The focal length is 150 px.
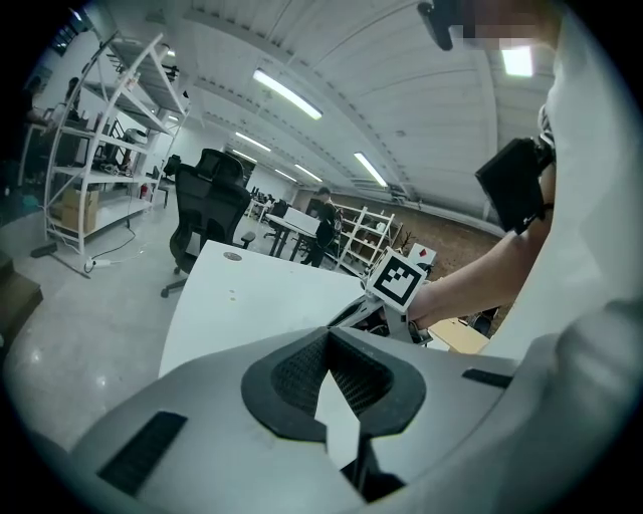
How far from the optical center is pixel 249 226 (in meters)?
4.196

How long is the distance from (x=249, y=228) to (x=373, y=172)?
3511 mm

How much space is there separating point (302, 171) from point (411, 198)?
3762 mm

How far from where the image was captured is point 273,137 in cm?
375.6

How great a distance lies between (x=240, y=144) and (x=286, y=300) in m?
6.444

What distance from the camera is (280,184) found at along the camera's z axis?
5328 mm

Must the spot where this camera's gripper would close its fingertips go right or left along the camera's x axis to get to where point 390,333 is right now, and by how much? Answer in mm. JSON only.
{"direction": "right", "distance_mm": 90}

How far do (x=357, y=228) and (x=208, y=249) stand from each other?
431.1 cm

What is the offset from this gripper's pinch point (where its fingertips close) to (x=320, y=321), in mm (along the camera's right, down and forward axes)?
(-18, 105, 233)

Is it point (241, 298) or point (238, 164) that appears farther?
point (238, 164)

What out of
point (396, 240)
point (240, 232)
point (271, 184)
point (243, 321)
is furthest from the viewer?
point (271, 184)

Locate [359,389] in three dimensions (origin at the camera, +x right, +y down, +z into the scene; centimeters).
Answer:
(2.0, 7.9, 7.2)

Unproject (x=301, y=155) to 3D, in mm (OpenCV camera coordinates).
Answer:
(-760, -3252, 4399)

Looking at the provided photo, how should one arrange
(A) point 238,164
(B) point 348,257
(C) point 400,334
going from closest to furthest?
(C) point 400,334
(A) point 238,164
(B) point 348,257

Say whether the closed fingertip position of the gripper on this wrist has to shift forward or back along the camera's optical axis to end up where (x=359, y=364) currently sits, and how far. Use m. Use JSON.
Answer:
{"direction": "back", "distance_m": 0.035}

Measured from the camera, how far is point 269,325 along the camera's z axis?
0.254m

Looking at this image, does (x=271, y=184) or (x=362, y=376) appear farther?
(x=271, y=184)

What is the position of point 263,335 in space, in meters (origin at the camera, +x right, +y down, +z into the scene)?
(-0.102, 0.135, 0.226)

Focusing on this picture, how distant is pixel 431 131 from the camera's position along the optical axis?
1584 millimetres

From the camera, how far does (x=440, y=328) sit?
640mm

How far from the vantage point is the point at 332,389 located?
0.181m

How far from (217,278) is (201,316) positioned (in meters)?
0.125

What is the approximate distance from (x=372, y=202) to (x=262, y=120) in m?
4.012

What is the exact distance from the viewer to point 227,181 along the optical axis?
0.686 m

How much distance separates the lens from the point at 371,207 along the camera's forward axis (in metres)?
4.725

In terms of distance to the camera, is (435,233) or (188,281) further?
(435,233)

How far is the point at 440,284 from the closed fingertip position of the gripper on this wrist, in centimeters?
18.5
